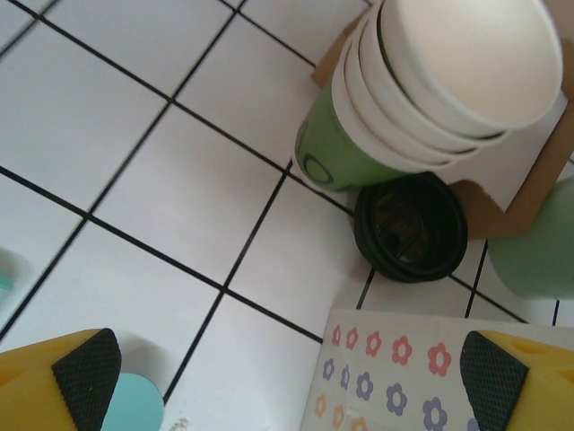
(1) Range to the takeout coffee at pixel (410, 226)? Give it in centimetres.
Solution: About 28.1cm
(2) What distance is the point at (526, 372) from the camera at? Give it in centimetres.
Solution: About 7.0cm
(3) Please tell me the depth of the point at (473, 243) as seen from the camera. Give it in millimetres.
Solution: About 325mm
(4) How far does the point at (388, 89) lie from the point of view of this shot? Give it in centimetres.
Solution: About 15.1cm
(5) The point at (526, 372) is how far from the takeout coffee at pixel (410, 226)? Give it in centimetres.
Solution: About 21.8cm
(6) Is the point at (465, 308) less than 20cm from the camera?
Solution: No
